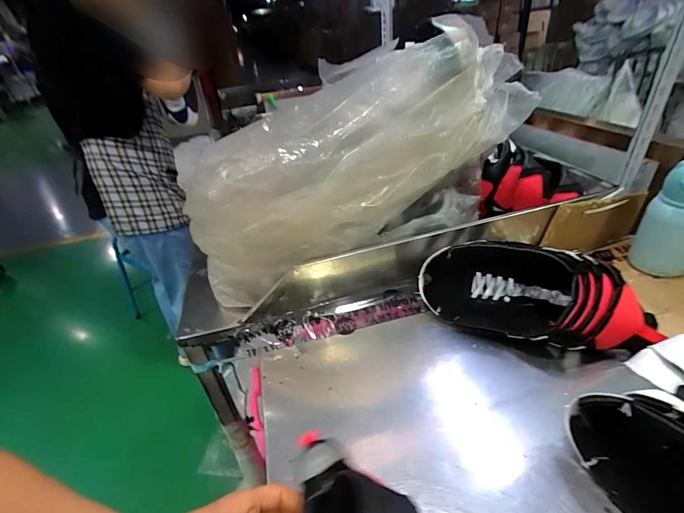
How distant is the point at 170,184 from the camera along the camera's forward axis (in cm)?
119.7

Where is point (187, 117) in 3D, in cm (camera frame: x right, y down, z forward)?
(-57.2, -51.6, 133.4)

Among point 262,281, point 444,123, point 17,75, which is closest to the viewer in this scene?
point 444,123

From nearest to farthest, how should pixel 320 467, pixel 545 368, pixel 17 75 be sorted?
pixel 320 467 < pixel 545 368 < pixel 17 75

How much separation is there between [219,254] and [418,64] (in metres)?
0.41

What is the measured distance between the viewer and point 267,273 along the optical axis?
0.56 meters

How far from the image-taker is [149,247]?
3.812 feet

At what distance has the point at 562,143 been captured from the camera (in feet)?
2.75

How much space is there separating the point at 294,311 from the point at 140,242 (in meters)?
0.82

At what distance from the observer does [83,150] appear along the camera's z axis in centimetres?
106.2

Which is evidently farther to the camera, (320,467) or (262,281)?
(262,281)

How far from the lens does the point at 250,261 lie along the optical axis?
1.773 ft

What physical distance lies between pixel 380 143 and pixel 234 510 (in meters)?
0.44

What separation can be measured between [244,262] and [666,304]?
645mm

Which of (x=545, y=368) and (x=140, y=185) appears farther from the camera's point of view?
(x=140, y=185)

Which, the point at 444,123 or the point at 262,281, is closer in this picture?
the point at 444,123

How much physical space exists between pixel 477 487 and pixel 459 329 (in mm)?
217

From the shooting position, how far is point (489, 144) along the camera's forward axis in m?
0.60

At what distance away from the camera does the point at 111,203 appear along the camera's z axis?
108.3 centimetres

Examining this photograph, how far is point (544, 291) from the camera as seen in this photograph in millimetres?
540

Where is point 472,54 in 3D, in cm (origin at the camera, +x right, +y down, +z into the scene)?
(19.4, -30.0, 53.1)

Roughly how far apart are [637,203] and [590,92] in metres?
1.92

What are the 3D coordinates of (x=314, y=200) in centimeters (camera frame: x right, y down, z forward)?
(-3.7, -7.6, 48.7)
